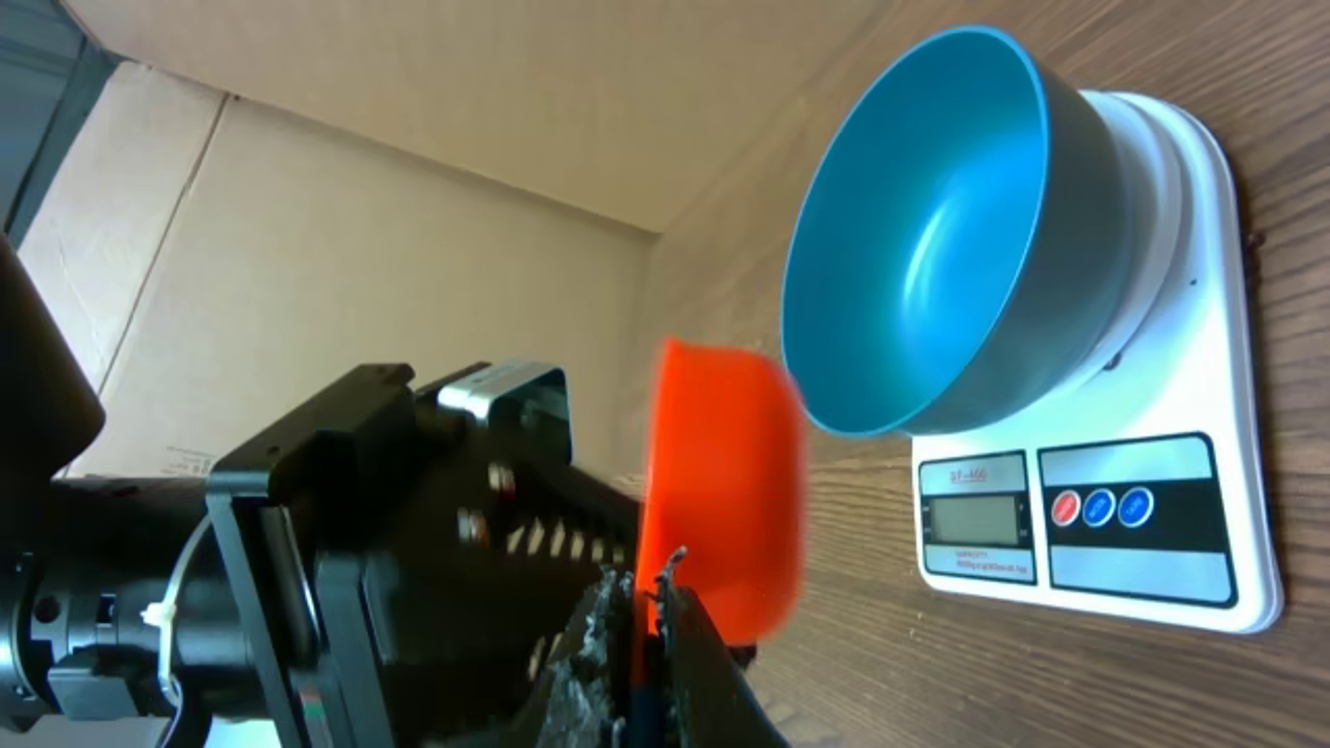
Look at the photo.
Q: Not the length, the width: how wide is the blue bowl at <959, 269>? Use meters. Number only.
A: 0.153
